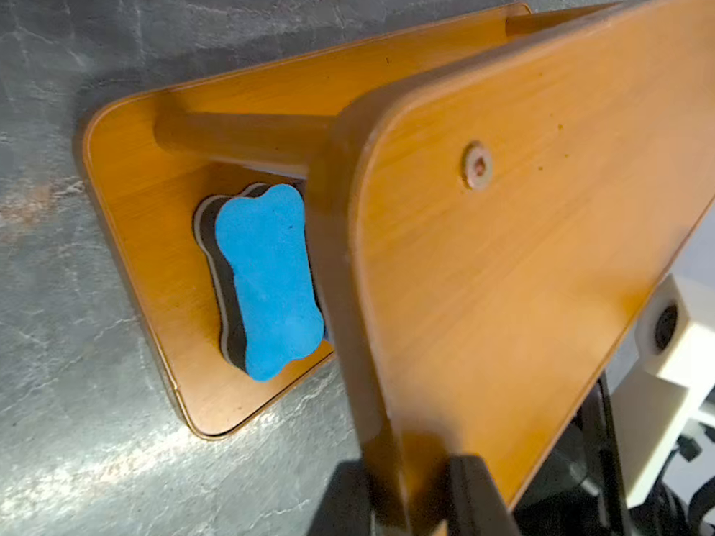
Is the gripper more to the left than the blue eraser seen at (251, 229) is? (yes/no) No.
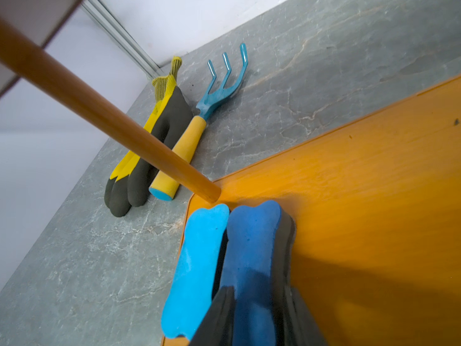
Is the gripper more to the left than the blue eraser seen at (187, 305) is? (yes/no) No.
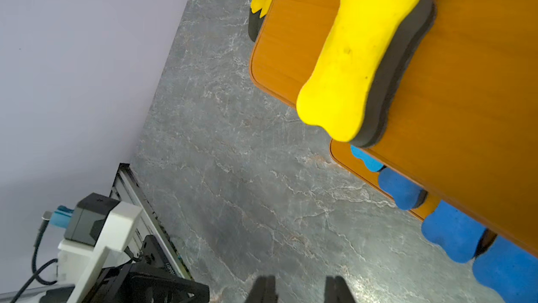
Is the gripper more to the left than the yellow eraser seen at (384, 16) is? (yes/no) Yes.
